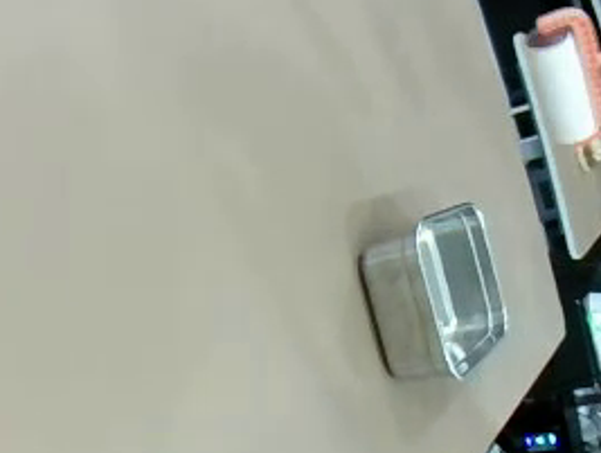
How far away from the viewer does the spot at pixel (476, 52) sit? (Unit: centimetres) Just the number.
113.5

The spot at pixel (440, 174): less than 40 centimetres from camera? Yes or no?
No.

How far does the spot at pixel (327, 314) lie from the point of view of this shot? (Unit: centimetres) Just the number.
56.8

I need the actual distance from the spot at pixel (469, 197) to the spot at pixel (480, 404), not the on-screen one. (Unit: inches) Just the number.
9.6

